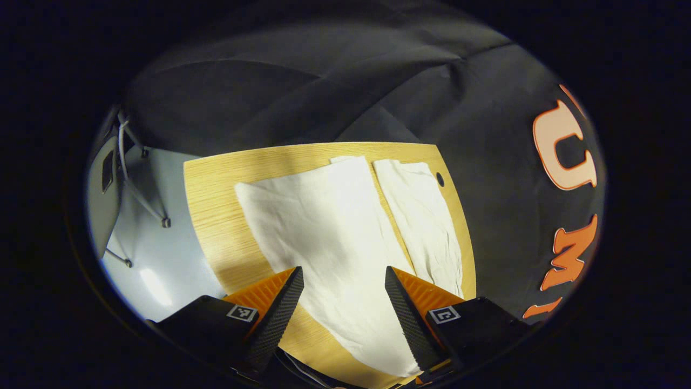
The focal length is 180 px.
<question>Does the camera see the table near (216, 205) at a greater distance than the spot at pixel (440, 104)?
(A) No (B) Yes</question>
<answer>(A) No</answer>
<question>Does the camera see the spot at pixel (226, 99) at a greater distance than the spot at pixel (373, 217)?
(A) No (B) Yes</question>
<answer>(B) Yes</answer>
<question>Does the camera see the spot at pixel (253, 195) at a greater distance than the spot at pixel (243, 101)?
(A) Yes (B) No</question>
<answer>(B) No</answer>
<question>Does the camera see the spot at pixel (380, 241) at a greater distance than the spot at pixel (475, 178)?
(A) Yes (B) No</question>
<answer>(B) No</answer>
